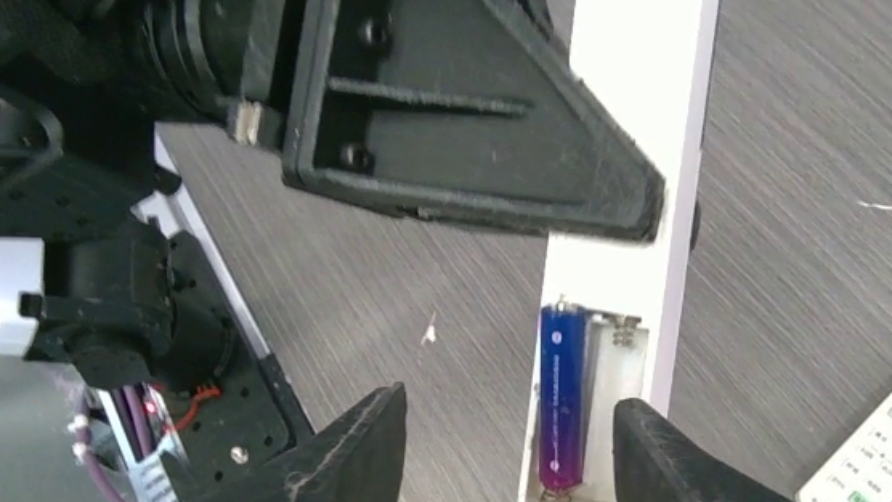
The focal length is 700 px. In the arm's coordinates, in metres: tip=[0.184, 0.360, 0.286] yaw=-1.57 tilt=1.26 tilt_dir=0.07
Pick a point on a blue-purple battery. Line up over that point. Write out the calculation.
Blue-purple battery: pixel (560, 318)
Where the gripper would land: (521, 423)
Error right in the image ≈ 0.012 m
Error up in the image ≈ 0.020 m
Image right, in the arm's axes = (cos(yaw), sin(yaw)) = (cos(-1.57), sin(-1.57)) = (0.001, -1.000)
Image up, in the arm's axes = (-sin(yaw), cos(yaw)) = (1.000, 0.001)
Move = error right · image right + error up · image up = 0.012 · (0.001, -1.000) + 0.020 · (1.000, 0.001) = (0.020, -0.012) m
Goal = tip + move = (0.184, 0.360) + (0.020, -0.012) = (0.204, 0.348) m
Length of the move = √(0.020² + (-0.012)²) = 0.023 m
Lined up before moving (within 0.02 m)? 0.023 ≥ 0.02, so no
